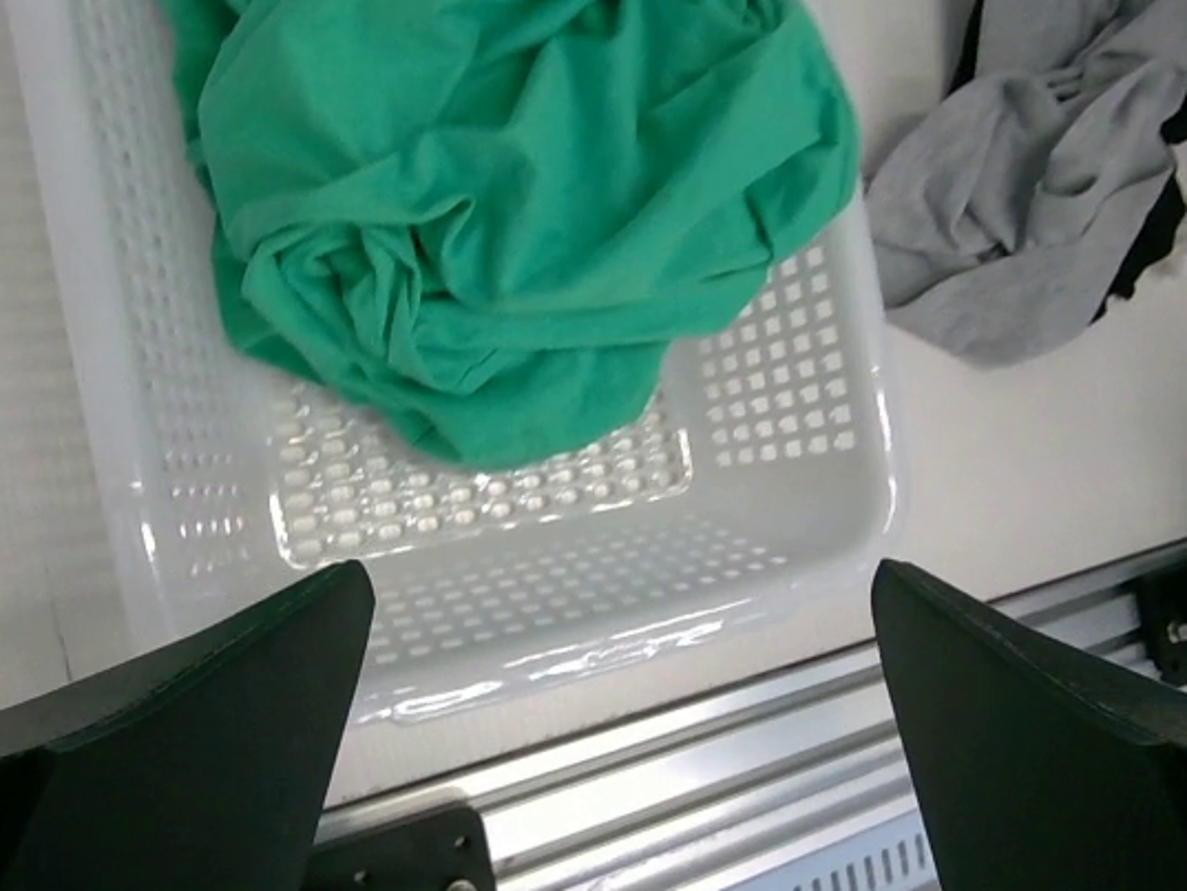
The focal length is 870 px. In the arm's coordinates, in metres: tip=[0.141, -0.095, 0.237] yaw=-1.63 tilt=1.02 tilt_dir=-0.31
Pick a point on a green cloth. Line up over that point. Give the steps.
Green cloth: at (502, 160)
Where the gripper would land: (426, 557)
Gap right in the image: about 0.006 m
Gap up in the image: about 0.128 m
Image right, in the arm's axes = (cos(yaw), sin(yaw)) = (cos(-1.63), sin(-1.63)) = (-0.059, -0.998)
Image up, in the arm's axes = (-sin(yaw), cos(yaw)) = (0.998, -0.059)
Move = gap right * image right + gap up * image up = 0.006 * (-0.059, -0.998) + 0.128 * (0.998, -0.059) = (0.127, -0.014) m
New position = tip + move = (0.141, -0.095) + (0.127, -0.014) = (0.268, -0.109) m
Length of the move = sqrt(0.127^2 + (-0.014)^2) = 0.128 m
Lined up already (within 0.02 m)? 0.128 >= 0.02, so no
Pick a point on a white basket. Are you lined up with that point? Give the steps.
White basket: at (748, 498)
Where the gripper would land: (426, 557)
Gap right in the image: about 0.133 m
Gap up in the image: about 0.026 m
Image right, in the arm's axes = (cos(yaw), sin(yaw)) = (cos(-1.63), sin(-1.63)) = (-0.059, -0.998)
Image up, in the arm's axes = (-sin(yaw), cos(yaw)) = (0.998, -0.059)
Move = gap right * image right + gap up * image up = 0.133 * (-0.059, -0.998) + 0.026 * (0.998, -0.059) = (0.018, -0.134) m
New position = tip + move = (0.141, -0.095) + (0.018, -0.134) = (0.159, -0.229) m
Length of the move = sqrt(0.018^2 + (-0.134)^2) = 0.135 m
Lined up (within 0.02 m)? 0.135 >= 0.02, so no
